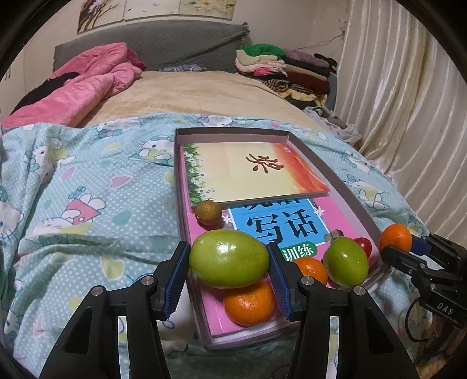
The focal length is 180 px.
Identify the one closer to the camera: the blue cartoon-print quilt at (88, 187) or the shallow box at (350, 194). The blue cartoon-print quilt is the nearer one.
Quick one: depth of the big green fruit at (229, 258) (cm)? That's 9.7cm.
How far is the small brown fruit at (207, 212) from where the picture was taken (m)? The depth is 0.171m.
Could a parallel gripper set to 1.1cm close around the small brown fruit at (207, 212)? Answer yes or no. No
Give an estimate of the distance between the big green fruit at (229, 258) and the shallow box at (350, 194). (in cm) Somewhere around 21.2cm.
